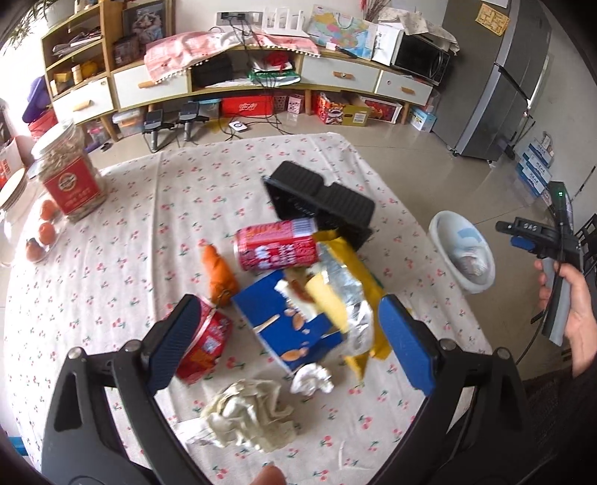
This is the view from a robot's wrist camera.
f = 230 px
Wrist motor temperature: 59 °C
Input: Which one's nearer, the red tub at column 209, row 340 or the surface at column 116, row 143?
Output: the red tub at column 209, row 340
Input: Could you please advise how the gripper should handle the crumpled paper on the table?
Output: Pinch it gently from above
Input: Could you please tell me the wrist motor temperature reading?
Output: The wrist motor temperature is 59 °C.
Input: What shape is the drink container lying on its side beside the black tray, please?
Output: Cylindrical
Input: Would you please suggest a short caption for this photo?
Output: Clearing up a cluttered table
